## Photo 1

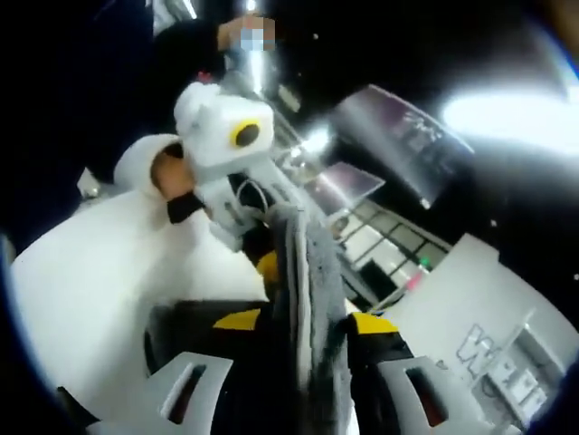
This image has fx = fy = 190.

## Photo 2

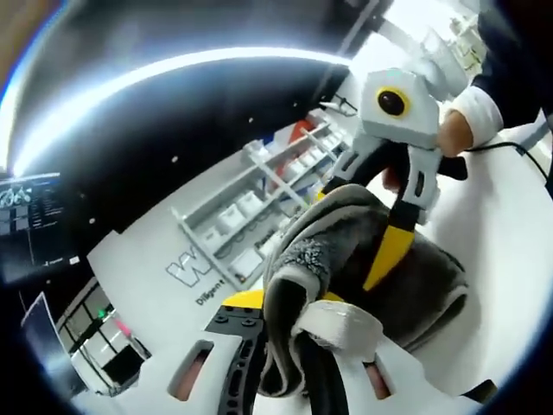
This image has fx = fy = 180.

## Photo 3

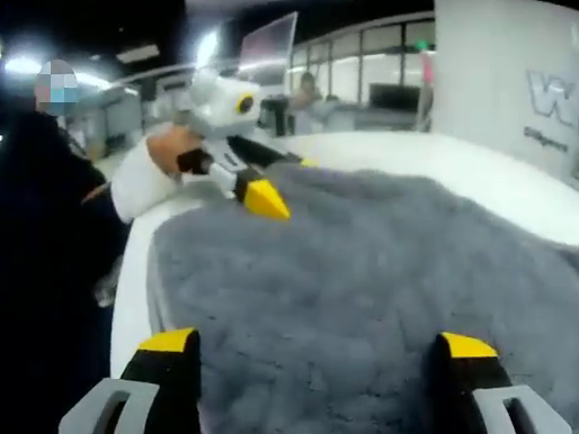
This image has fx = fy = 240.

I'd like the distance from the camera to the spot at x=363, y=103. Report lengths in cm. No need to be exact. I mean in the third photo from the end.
71 cm.
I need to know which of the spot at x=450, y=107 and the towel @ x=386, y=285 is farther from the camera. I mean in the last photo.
The spot at x=450, y=107.
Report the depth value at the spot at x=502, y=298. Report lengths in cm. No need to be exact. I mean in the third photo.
10 cm.
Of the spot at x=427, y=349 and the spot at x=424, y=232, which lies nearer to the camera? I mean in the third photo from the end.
The spot at x=427, y=349.
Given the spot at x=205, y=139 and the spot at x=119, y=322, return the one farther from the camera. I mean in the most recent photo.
The spot at x=205, y=139.
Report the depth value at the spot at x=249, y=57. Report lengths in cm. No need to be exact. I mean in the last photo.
68 cm.
